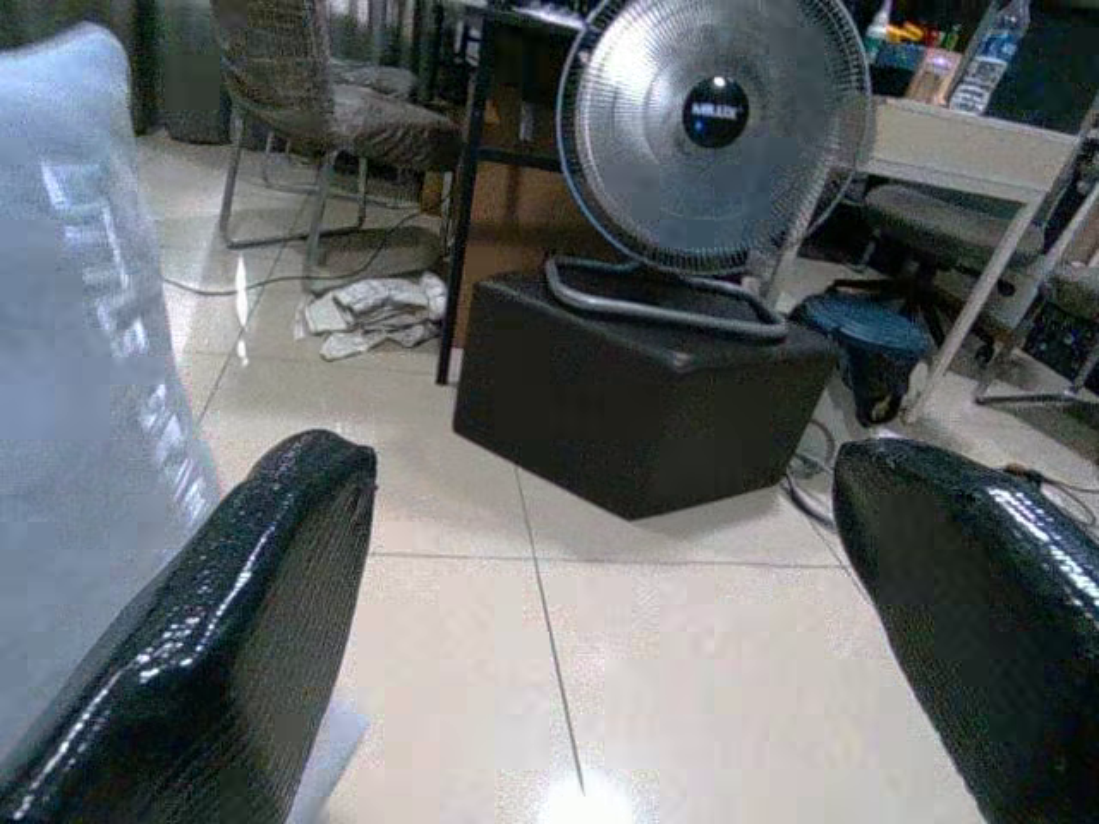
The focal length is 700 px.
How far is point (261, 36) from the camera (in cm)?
139.0
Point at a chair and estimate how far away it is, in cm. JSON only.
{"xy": [337, 103], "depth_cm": 144.4}
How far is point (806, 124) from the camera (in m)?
1.00
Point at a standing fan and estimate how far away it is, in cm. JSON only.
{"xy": [711, 110], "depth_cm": 96.3}
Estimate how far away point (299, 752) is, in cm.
7.8
